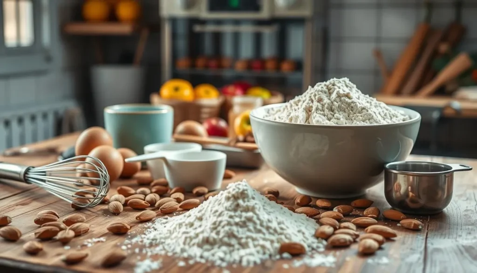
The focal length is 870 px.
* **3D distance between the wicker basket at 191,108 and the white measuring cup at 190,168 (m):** 0.68
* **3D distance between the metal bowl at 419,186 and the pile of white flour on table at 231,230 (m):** 0.26
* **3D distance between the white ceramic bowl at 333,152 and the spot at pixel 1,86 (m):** 1.43
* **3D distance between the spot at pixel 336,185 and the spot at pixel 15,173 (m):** 0.45
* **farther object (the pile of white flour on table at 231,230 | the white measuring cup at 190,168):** white measuring cup
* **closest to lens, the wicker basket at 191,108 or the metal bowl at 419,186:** metal bowl
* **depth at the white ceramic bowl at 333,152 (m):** 1.10
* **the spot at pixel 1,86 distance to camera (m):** 2.32
